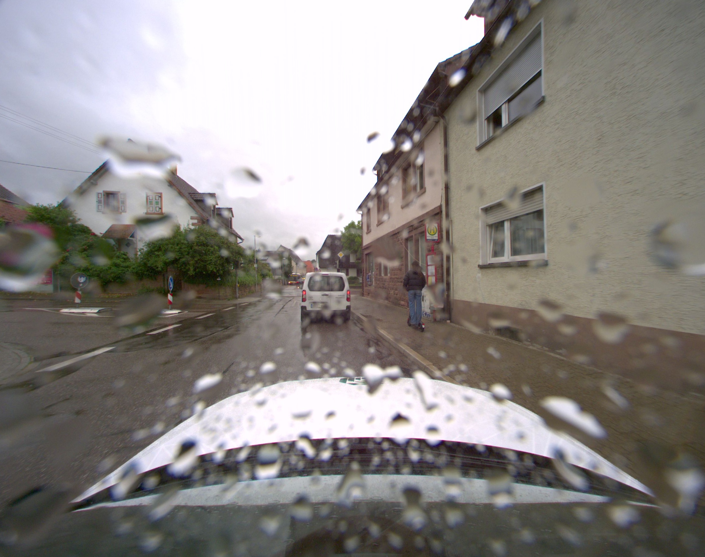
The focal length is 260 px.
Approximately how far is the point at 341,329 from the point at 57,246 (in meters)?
20.3

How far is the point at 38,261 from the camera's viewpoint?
1678cm

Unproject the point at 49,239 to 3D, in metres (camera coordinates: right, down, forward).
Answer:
(-19.30, -2.30, 16.54)

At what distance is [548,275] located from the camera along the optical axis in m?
4.68

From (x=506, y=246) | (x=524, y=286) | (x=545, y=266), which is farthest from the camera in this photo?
(x=506, y=246)

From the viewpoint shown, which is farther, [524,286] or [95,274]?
[95,274]

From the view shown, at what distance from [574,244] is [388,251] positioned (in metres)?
10.6

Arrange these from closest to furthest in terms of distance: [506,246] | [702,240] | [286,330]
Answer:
[702,240]
[506,246]
[286,330]

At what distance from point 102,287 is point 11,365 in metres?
16.7

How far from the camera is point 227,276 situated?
1982 cm

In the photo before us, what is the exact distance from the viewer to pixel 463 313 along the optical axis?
23.7 ft

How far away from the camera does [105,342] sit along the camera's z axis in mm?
6745

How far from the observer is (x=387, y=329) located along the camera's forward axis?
24.0 ft

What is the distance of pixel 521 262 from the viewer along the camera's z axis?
5222 mm

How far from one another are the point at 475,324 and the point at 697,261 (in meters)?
4.12

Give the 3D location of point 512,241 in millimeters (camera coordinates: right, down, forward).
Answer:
(3578, -817, 6106)

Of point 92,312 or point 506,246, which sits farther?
point 92,312

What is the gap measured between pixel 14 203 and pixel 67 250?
1410 cm

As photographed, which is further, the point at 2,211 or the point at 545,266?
the point at 2,211

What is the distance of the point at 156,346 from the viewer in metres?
11.5

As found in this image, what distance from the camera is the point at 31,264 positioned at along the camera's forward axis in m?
16.9

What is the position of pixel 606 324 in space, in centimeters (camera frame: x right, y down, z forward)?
(360, 68, 381)

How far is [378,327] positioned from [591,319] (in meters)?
4.89
